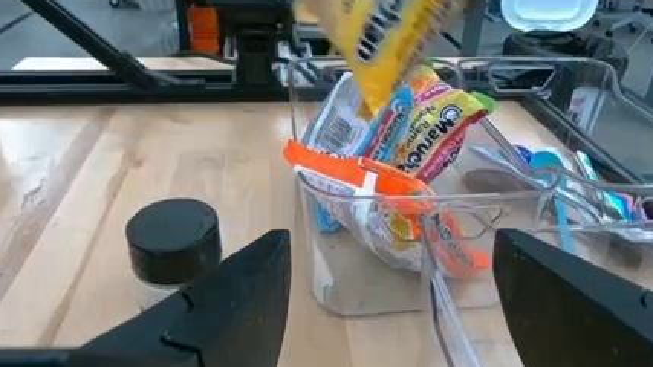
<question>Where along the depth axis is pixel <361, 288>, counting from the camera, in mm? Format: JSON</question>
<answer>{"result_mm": 360}</answer>
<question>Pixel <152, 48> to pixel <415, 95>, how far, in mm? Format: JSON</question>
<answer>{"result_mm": 2806}</answer>
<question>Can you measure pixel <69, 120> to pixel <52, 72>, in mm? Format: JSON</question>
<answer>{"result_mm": 116}</answer>
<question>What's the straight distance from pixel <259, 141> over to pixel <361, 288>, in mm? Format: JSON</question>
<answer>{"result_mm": 257}</answer>
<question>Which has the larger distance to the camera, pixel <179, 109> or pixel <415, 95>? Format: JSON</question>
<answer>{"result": "pixel <179, 109>"}</answer>
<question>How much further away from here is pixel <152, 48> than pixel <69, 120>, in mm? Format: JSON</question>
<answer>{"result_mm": 2334}</answer>
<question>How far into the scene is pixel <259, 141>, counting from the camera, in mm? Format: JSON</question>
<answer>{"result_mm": 561}</answer>
